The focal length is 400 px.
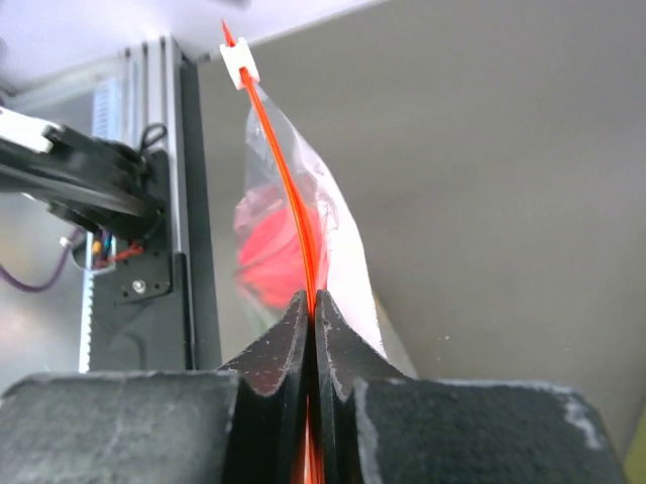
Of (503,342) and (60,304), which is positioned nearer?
(503,342)

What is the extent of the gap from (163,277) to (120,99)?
305 millimetres

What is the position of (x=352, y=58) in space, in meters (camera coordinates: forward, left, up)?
(0.504, -0.038, 0.239)

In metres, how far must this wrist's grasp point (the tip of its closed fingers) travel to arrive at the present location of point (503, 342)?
0.272

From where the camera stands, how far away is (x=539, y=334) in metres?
0.349

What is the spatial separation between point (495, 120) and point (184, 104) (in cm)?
40.8

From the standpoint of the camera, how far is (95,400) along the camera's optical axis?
0.107 ft

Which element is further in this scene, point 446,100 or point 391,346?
point 446,100

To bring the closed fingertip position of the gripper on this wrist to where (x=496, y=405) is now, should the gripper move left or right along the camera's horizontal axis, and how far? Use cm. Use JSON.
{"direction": "right", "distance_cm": 1.8}

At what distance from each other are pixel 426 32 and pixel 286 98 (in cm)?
19.4

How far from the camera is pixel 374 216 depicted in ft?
1.390

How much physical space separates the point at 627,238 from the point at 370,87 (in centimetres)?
31.5

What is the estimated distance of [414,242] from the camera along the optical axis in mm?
404

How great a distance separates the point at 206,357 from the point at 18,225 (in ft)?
1.145

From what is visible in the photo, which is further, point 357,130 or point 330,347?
point 357,130

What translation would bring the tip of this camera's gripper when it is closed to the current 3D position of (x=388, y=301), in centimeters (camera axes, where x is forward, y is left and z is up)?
(24.1, -6.8, -3.6)

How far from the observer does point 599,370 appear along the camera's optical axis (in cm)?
32.9

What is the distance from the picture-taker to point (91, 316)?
0.454 meters

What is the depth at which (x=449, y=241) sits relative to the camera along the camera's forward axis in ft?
1.300

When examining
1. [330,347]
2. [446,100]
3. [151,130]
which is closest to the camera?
[330,347]

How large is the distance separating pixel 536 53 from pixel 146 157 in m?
0.487

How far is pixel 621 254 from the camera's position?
355 mm

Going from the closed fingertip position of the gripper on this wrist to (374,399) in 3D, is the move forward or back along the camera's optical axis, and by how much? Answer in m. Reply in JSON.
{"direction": "back", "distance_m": 0.116}

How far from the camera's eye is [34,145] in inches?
13.20

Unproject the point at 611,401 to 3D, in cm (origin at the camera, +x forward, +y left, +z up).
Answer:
(32.0, -23.6, -12.8)

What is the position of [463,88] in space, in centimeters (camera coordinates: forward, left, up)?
(45.2, -16.2, 18.1)

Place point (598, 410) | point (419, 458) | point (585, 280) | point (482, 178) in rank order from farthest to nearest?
point (482, 178) > point (585, 280) > point (598, 410) > point (419, 458)
